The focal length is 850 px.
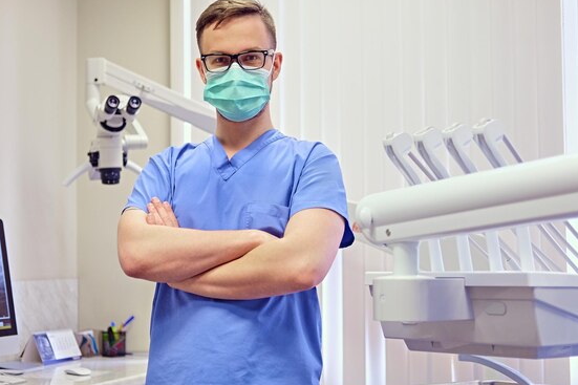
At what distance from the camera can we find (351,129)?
3.22 m

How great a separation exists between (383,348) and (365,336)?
79mm

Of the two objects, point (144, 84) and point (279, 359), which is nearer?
point (279, 359)

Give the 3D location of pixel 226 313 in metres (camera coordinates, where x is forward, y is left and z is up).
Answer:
(1.40, 0.10, -0.20)

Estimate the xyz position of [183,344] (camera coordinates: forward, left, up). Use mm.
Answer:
(1396, 174, -249)

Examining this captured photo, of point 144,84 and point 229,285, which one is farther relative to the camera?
point 144,84

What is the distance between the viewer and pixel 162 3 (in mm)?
3511

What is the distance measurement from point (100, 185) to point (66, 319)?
55 centimetres

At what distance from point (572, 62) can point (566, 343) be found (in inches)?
95.3

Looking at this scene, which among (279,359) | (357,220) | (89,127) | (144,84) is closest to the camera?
(357,220)

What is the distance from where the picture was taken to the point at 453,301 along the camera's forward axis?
884mm

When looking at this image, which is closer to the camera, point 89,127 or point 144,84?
point 144,84

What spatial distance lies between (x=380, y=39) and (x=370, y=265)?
856 mm

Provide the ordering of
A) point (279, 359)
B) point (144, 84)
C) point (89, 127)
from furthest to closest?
point (89, 127), point (144, 84), point (279, 359)

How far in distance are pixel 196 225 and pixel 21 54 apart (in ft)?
6.30

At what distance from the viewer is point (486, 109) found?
3114mm

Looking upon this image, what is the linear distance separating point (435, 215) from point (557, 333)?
203mm

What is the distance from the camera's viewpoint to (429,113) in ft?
10.3

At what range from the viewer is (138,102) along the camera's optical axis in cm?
283

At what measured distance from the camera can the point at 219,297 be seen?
55.2 inches

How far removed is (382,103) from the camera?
3.20 meters

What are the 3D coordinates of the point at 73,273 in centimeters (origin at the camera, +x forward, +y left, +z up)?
(346, 87, -33)

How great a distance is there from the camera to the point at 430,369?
3.07 m
